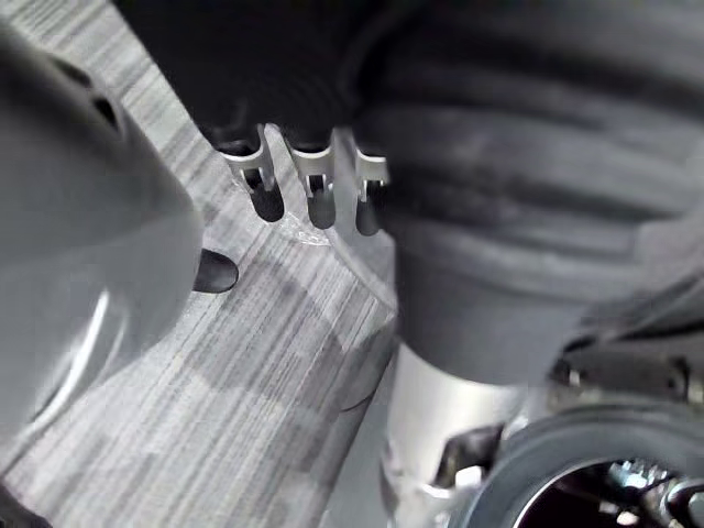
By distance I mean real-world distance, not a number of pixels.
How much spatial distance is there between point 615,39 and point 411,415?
109mm

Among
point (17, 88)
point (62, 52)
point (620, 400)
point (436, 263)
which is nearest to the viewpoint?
point (436, 263)

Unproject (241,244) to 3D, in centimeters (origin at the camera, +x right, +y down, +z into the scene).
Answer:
(-20.2, -4.9, 56.5)

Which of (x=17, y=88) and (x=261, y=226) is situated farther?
(x=261, y=226)

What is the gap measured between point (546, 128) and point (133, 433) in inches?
24.01

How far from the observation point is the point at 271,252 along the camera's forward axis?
0.58 metres

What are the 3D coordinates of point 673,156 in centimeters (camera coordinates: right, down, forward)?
(6.0, -2.2, 6.4)

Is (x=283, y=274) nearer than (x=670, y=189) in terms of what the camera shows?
No

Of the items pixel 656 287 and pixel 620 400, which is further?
pixel 620 400

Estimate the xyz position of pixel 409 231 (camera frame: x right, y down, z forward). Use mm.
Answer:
(9, -8, 64)

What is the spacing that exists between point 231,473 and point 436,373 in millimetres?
555

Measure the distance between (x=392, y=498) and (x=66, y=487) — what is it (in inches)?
21.52

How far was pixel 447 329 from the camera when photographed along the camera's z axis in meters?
0.07

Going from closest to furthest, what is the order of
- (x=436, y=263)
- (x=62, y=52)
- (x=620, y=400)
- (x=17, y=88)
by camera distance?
(x=436, y=263) < (x=17, y=88) < (x=620, y=400) < (x=62, y=52)

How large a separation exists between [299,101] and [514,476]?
40.5 cm

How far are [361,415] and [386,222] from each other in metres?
0.61

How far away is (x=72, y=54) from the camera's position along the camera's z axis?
19.72 inches

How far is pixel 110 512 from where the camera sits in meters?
0.46

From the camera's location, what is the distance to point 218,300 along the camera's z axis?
1.769 ft

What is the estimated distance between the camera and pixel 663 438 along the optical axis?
10.11 inches

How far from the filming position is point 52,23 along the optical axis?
0.49m

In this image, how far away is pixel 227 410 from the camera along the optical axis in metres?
0.53

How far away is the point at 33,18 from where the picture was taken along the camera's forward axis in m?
0.49
